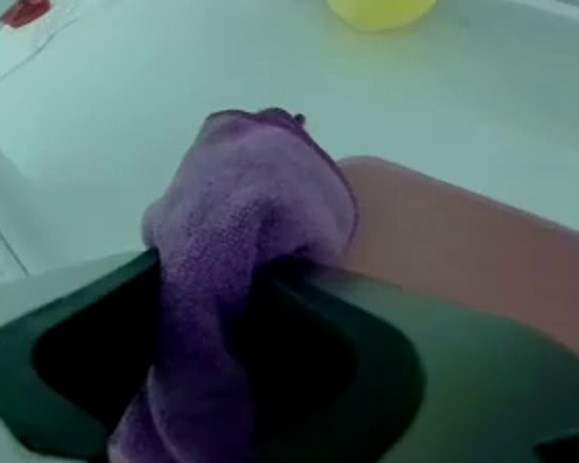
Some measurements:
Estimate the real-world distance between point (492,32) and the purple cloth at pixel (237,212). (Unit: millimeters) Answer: roughly 218 millimeters
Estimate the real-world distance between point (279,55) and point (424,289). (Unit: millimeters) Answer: roughly 166 millimeters
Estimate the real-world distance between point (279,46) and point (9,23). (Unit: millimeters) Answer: roughly 460 millimeters
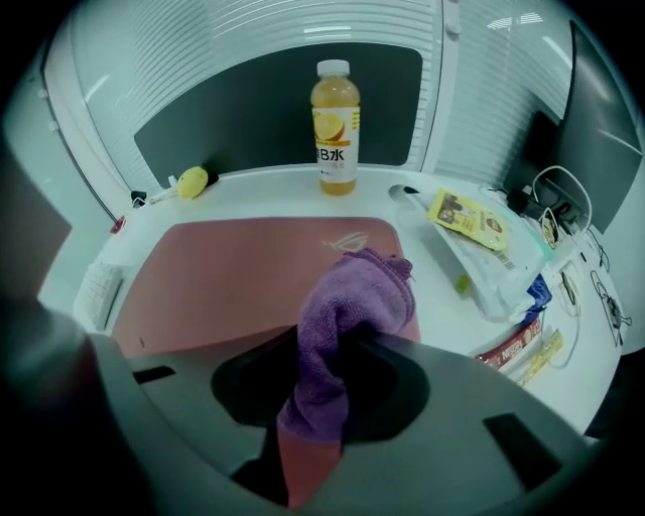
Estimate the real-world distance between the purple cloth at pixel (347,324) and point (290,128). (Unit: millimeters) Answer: roughly 345 millimeters
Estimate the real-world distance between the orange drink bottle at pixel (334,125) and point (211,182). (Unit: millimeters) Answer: roughly 370 millimeters
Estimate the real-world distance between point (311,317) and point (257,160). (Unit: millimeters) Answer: roughly 372 millimeters
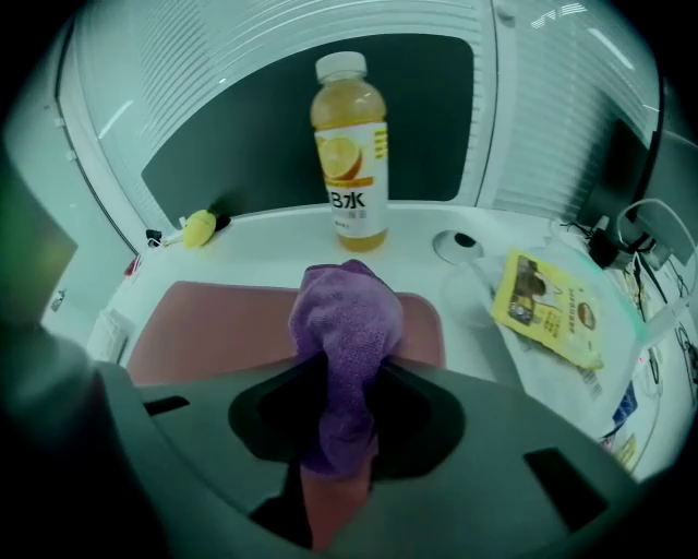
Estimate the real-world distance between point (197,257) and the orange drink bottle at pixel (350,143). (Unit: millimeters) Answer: roughly 361 millimeters
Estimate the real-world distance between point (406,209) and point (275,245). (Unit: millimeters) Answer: roughly 217 millimeters
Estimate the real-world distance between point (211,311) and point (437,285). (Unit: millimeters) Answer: roughly 266 millimeters
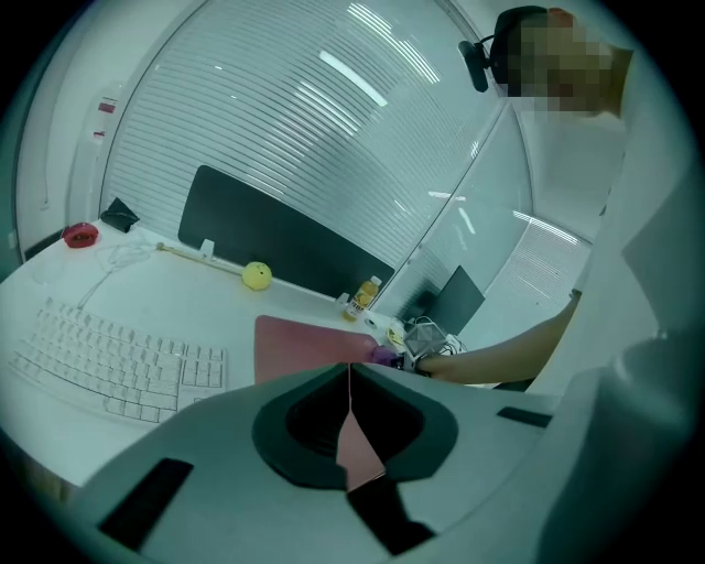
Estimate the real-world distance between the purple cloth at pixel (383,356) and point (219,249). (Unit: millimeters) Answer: roughly 584 millimeters
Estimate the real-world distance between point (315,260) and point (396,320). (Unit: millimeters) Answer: roughly 618 millimeters
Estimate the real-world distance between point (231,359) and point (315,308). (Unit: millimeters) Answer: roughly 331 millimeters
